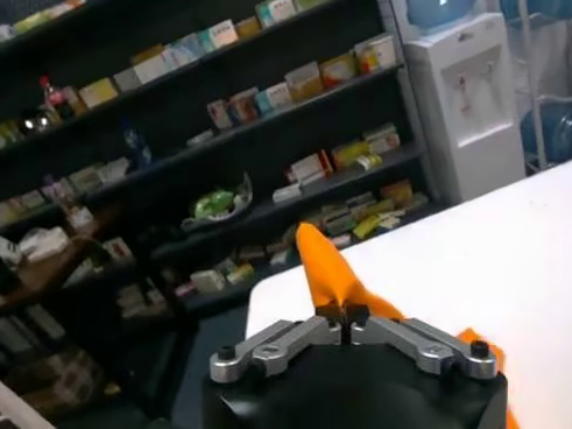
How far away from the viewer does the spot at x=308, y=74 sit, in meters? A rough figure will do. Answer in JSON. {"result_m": 1.64}
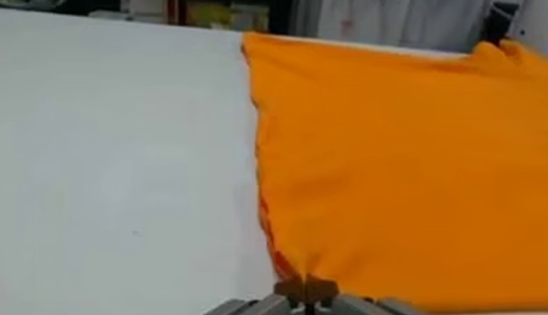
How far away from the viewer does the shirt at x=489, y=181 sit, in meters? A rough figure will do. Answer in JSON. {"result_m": 0.36}
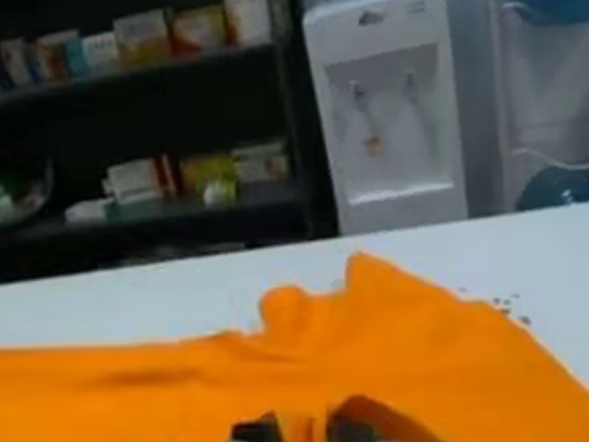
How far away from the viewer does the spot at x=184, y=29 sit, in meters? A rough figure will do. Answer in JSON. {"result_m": 1.76}
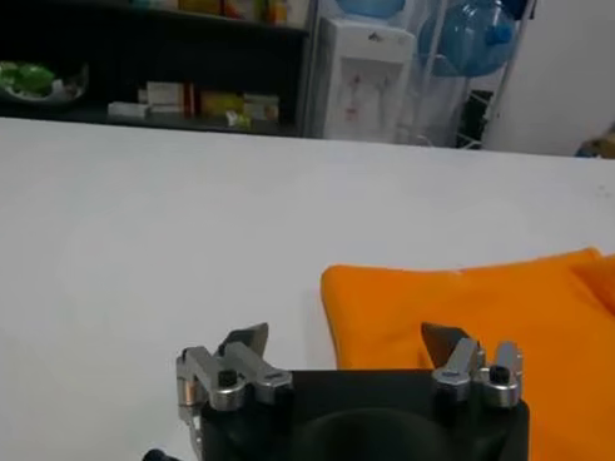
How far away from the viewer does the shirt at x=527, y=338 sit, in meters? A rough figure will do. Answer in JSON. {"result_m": 0.29}
